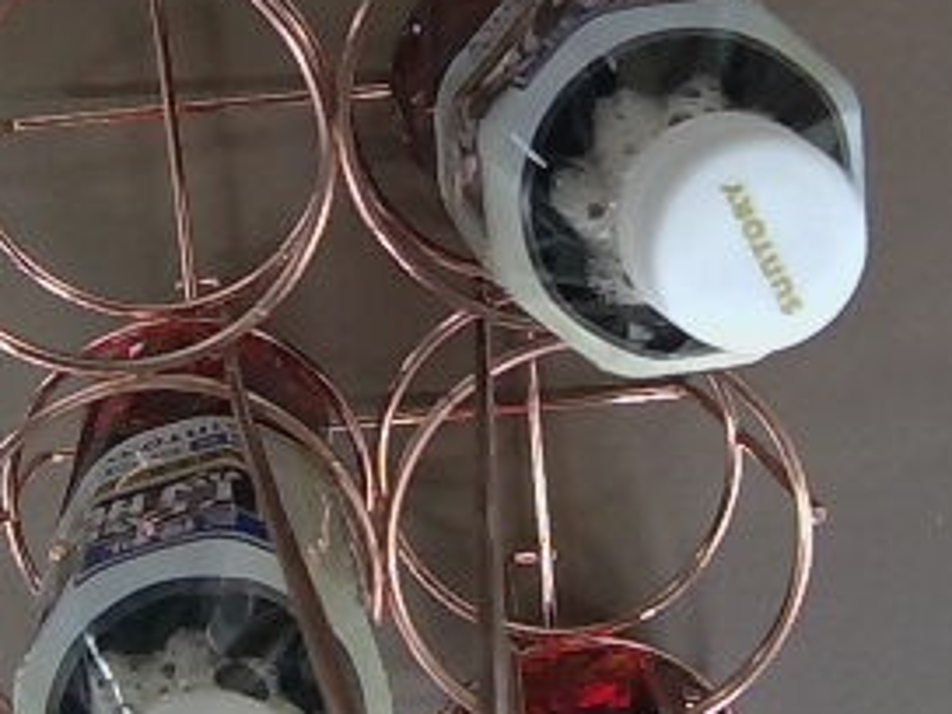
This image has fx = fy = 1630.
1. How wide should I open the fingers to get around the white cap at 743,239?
Roughly 0.036 m.
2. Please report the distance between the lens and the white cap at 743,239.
Roughly 0.230 m.
